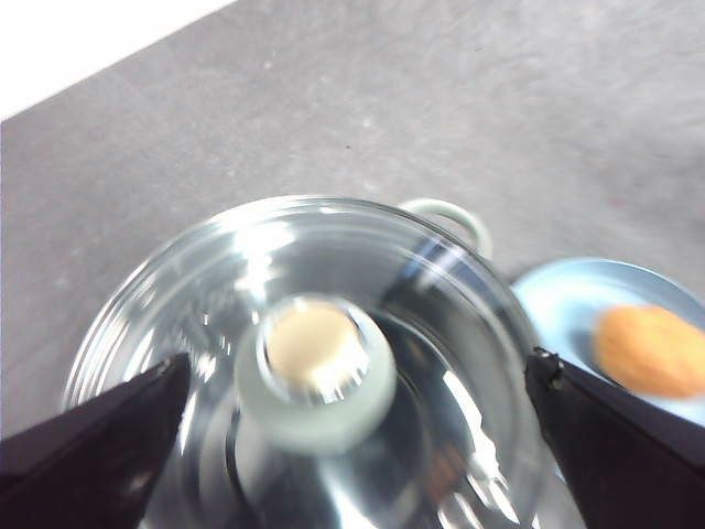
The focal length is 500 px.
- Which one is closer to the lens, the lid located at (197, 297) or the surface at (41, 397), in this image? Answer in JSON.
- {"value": "lid located at (197, 297)"}
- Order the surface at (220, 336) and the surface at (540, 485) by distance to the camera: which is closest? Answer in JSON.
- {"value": "surface at (540, 485)"}
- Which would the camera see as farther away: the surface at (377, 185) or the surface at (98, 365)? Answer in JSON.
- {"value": "surface at (377, 185)"}
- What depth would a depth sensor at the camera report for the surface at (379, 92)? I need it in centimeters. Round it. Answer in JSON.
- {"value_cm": 58}
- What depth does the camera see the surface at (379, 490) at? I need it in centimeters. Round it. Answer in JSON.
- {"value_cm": 33}
